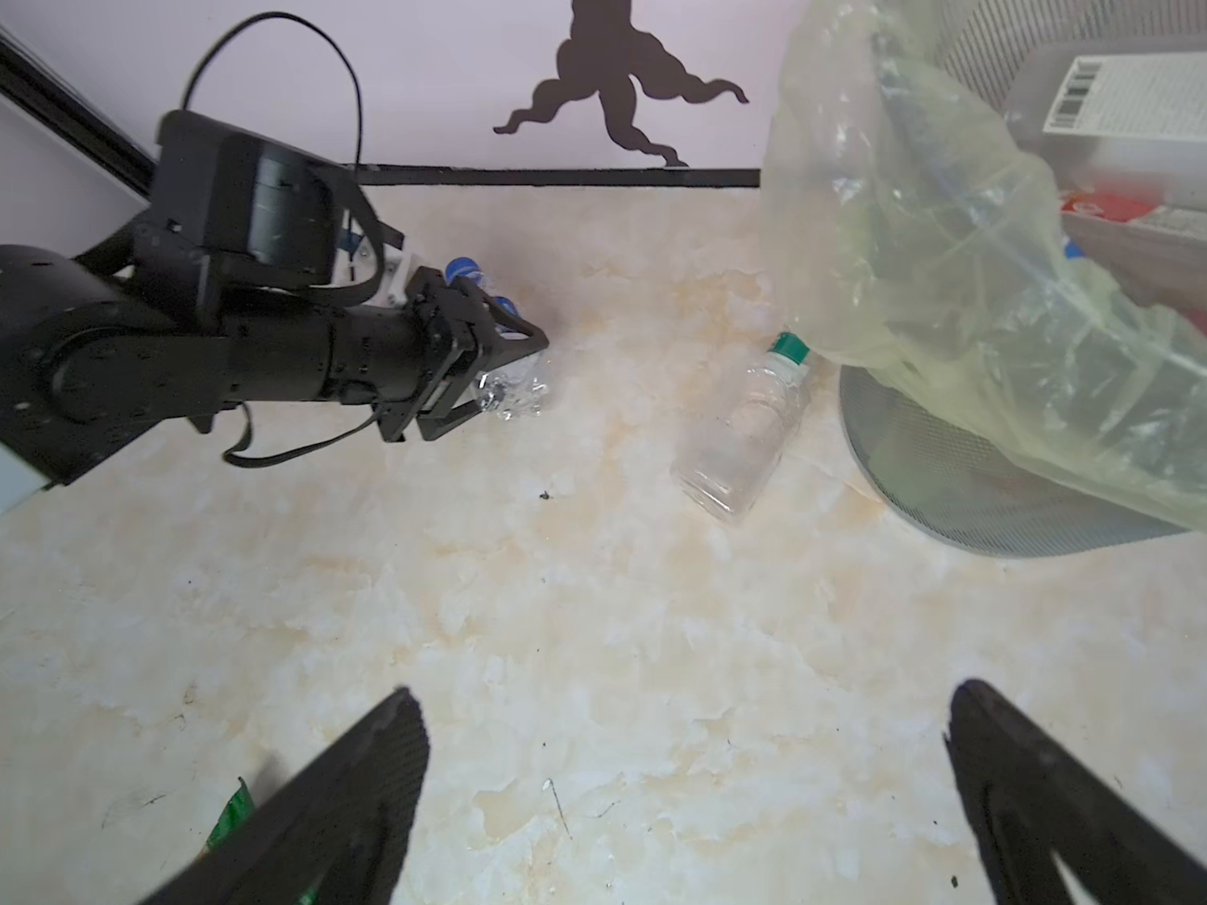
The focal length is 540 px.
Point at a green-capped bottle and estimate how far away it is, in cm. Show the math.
Pixel: (742, 431)
Edge pixels: (709, 400), (786, 443)
Size in the image = √((786 - 709)² + (443 - 400)²) = 88 px
Physical size ≈ 7.0 cm
Depth = focal length · physical size / size in the image = 540 · 7.0 / 88 = 43.0 cm
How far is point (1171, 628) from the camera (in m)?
0.340
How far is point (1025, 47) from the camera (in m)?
0.278
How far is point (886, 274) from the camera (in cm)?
16.0
